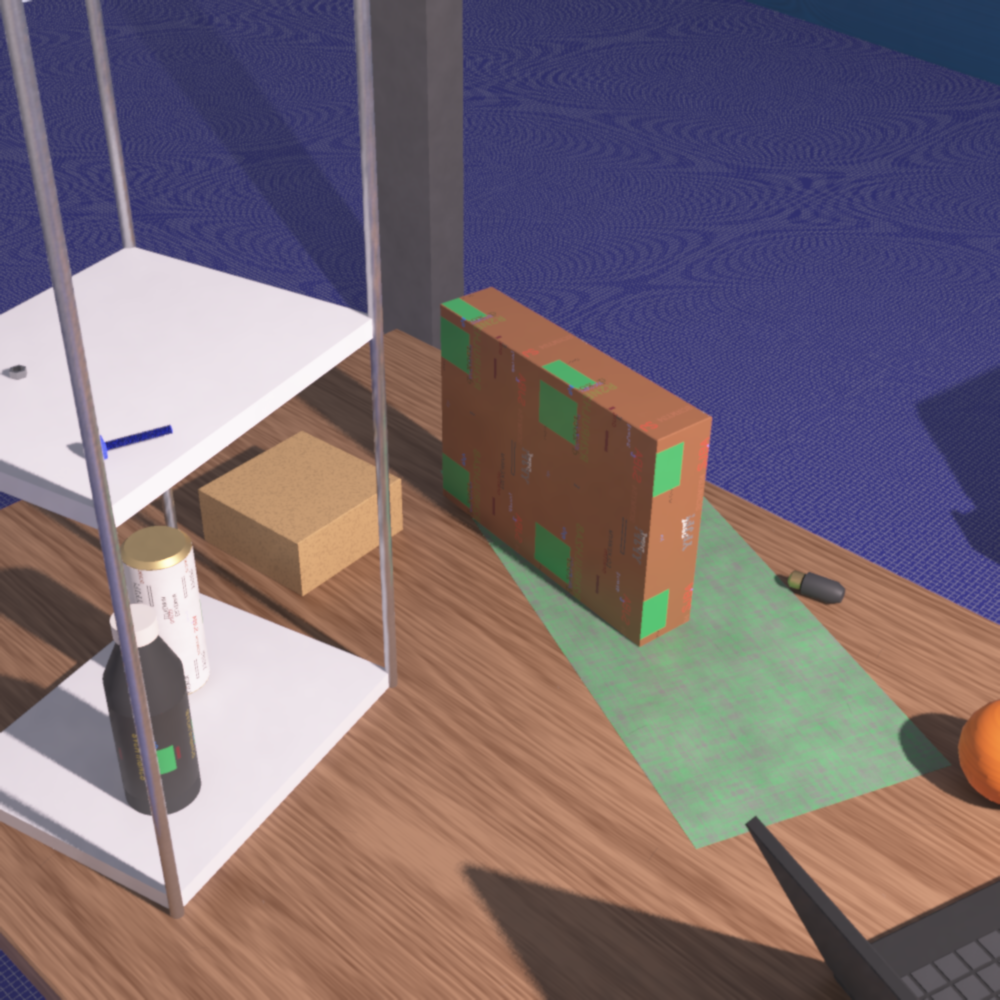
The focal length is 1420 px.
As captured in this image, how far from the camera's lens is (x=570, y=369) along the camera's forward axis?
3.797 ft

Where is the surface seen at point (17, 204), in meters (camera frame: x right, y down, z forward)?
(-1.280, -0.784, 3.769)

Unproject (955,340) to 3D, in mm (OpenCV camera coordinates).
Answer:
(1027, -360, 3205)

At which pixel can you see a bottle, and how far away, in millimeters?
(163, 717), 963 millimeters

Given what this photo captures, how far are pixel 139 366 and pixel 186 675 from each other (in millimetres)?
297

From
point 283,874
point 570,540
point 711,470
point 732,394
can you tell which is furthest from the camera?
point 732,394

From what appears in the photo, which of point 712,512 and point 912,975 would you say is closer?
point 912,975

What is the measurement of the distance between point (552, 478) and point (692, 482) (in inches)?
5.28

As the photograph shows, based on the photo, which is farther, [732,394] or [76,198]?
[76,198]

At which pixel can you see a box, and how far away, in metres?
(573, 461), 1.170 metres

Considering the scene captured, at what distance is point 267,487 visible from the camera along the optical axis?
127.5cm

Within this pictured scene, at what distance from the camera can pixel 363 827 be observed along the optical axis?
102.4cm

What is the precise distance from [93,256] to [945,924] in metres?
3.01

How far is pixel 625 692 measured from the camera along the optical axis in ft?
3.75

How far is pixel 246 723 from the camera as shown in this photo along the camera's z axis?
109.0 cm

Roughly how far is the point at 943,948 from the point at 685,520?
1.237ft

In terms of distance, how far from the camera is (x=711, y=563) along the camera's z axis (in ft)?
4.21

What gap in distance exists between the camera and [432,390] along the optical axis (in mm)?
1531

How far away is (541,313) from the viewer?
10.798ft
